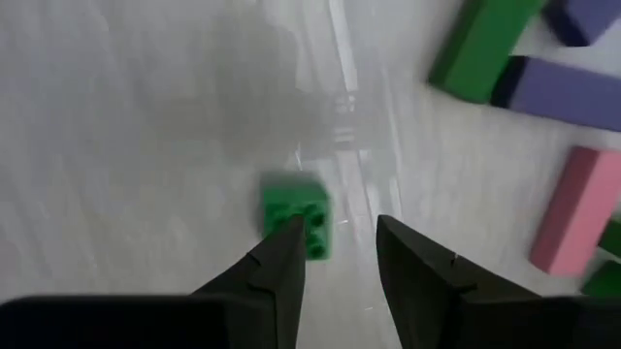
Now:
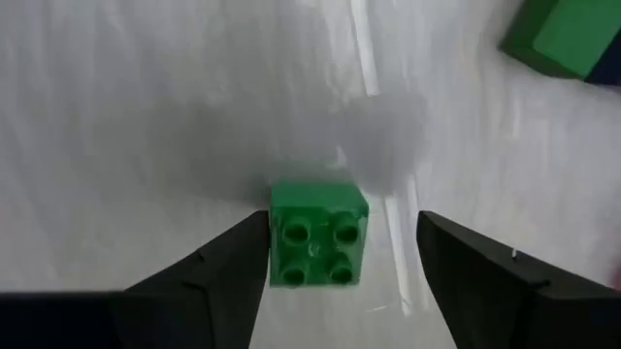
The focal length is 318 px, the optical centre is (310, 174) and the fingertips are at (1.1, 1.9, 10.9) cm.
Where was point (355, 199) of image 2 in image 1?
[321, 194]
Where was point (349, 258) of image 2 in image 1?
[320, 234]
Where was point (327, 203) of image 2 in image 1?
[301, 198]
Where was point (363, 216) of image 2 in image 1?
[329, 206]
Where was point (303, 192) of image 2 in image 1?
[283, 189]
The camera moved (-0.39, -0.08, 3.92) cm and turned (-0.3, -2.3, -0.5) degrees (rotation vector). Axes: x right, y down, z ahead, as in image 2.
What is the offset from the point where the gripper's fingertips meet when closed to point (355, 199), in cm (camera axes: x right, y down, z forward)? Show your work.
In image 1: (321, 194)
Lens distortion: small
Corrected for the turn = (321, 194) rotated by (0.3, 2.3, 0.5) degrees = (334, 193)
Disparity in x = 334 - 355 = -21 px
Pixels from centre = 334 - 310 = 24 px
Depth = (focal length * move right - pixels from centre * move ahead) / disparity = (318 * (-0.39) - 24 * 3.92) / (-21) = (-124.02 - 94.08) / (-21) = -218.1 / (-21) = 10.4 cm
Right of the camera = (x - centre x) * depth / focal length = (355 - 310) * 10.4 / 318 = 1.5 cm
Down from the camera = (y - centre y) * depth / focal length = (199 - 174) * 10.4 / 318 = 0.8 cm
From the fingertips = (right, down, depth) - fingertips = (1.5, 0.8, 10.4) - (1.1, 1.9, 10.9) = (0.4, -1.1, -0.5) cm
Would closing now pinch that exact spot? maybe
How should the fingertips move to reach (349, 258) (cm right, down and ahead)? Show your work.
In image 1: (320, 234)
Lens distortion: small
Corrected for the turn = (320, 234) rotated by (0.3, 2.3, 0.5) degrees = (332, 233)
Disparity in y = 233 - 258 = -25 px
Pixels from centre = 233 - 174 = 59 px
Depth = (focal length * move down - pixels from centre * move ahead) / disparity = (318 * (-0.08) - 59 * 3.92) / (-25) = (-25.44 - 231.28) / (-25) = -256.72 / (-25) = 10.3 cm
Right of the camera = (x - centre x) * depth / focal length = (349 - 310) * 10.3 / 318 = 1.3 cm
Down from the camera = (y - centre y) * depth / focal length = (258 - 174) * 10.3 / 318 = 2.7 cm
From the fingertips = (right, down, depth) - fingertips = (1.3, 2.7, 10.3) - (1.1, 1.9, 10.9) = (0.2, 0.8, -0.6) cm
Would closing now pinch that exact spot? yes
